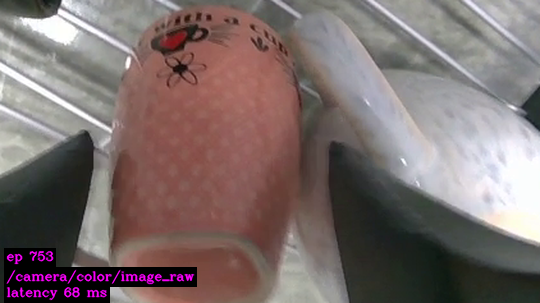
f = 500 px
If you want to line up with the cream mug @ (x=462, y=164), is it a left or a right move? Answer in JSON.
{"answer": "right"}
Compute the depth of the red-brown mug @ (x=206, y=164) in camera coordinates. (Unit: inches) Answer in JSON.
{"answer_in": 5.2}
